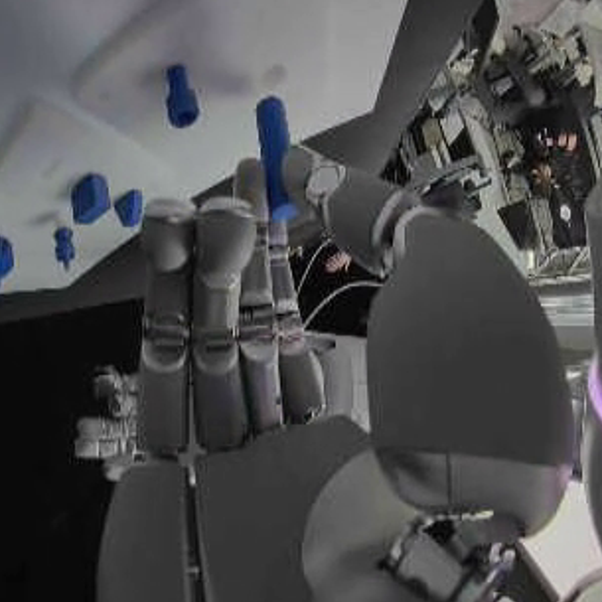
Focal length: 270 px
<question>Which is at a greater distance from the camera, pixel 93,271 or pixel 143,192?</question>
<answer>pixel 93,271</answer>
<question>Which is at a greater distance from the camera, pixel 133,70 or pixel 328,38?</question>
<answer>pixel 328,38</answer>
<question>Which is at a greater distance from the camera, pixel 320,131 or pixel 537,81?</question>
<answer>pixel 537,81</answer>
